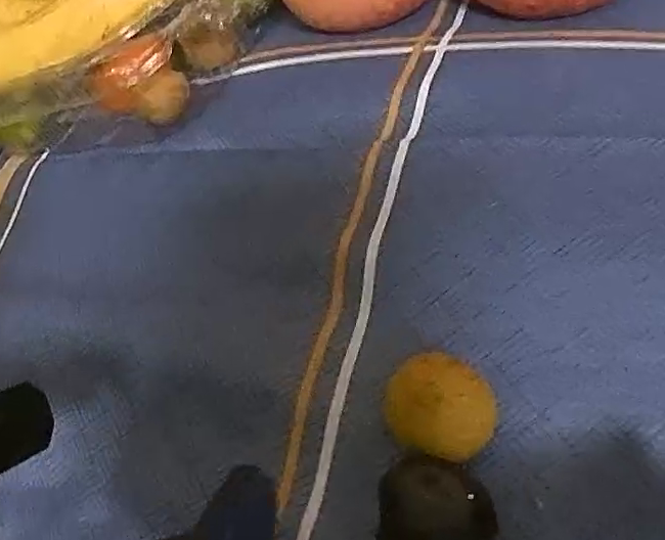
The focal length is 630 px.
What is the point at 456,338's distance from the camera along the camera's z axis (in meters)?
0.160

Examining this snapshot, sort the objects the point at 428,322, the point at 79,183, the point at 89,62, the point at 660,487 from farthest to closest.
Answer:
the point at 79,183
the point at 89,62
the point at 428,322
the point at 660,487

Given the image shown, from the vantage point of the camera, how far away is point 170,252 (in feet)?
0.724

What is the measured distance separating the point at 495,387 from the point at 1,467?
125 mm

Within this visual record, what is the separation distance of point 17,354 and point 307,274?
0.423 ft

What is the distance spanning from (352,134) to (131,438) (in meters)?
0.125

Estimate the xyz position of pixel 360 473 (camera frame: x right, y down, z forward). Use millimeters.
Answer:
(6, 50, 151)

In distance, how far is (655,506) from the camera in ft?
0.386

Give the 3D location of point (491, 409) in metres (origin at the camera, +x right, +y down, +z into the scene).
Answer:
(0.035, 0.031, 0.135)

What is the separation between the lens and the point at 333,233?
7.67 inches

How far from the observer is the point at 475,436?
5.22 inches

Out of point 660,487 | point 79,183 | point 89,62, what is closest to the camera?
point 660,487

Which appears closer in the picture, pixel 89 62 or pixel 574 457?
pixel 574 457

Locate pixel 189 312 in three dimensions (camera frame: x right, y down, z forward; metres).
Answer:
(-0.047, 0.013, 0.201)

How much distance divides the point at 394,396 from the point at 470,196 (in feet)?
0.232

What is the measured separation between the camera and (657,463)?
12.2 centimetres

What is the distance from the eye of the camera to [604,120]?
18.1cm

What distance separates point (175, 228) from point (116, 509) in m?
0.101

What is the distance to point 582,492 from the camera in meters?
0.127

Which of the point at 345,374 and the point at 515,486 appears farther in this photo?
the point at 345,374

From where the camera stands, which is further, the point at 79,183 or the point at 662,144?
the point at 79,183

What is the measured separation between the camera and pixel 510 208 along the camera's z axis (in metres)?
0.175

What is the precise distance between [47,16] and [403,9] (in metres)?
0.157
